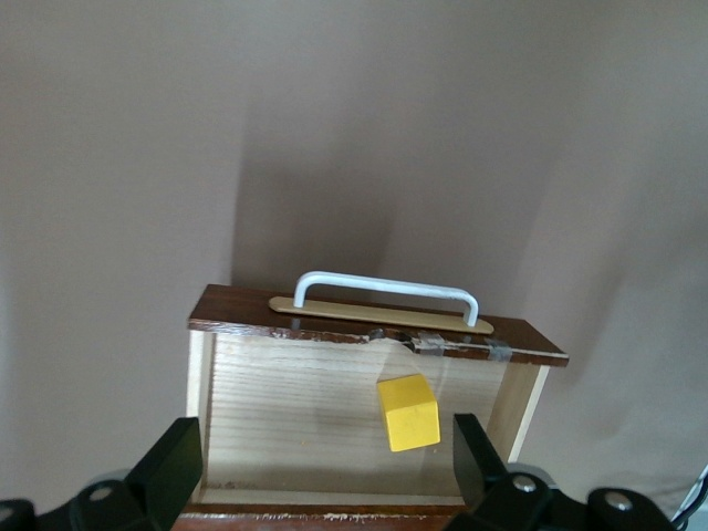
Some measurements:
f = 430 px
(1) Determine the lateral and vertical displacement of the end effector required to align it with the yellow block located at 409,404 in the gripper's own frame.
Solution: right 6.2 cm, down 9.3 cm
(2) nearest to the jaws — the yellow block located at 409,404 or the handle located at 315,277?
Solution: the handle
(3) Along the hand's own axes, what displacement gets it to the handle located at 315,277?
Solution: left 2.1 cm, up 2.9 cm, forward 20.0 cm
